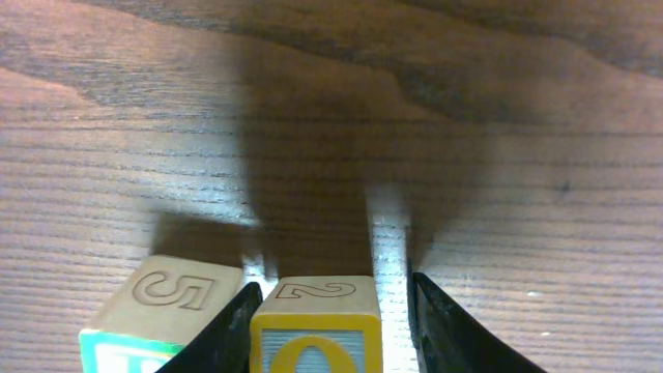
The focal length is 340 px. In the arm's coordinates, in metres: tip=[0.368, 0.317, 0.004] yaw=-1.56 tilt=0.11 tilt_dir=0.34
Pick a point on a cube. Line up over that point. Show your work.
Cube: pixel (316, 325)
Where the gripper would land: (327, 308)
Error right in the image ≈ -0.002 m
Error up in the image ≈ 0.008 m (as if seen from straight overhead; perspective puts the point's pixel below the landing spot)
Image right, in the arm's axes = (cos(yaw), sin(yaw)) = (cos(-1.56), sin(-1.56)) = (0.011, -1.000)
Image up, in the arm's axes = (-sin(yaw), cos(yaw)) = (1.000, 0.011)
Move = error right * image right + error up * image up = -0.002 * (0.011, -1.000) + 0.008 * (1.000, 0.011) = (0.008, 0.002) m
New position = tip + move = (0.368, 0.317) + (0.008, 0.002) = (0.376, 0.319) m
Length of the move = sqrt(0.008^2 + 0.002^2) = 0.008 m
Lined up already (within 0.02 m)? 0.008 < 0.02, so yes
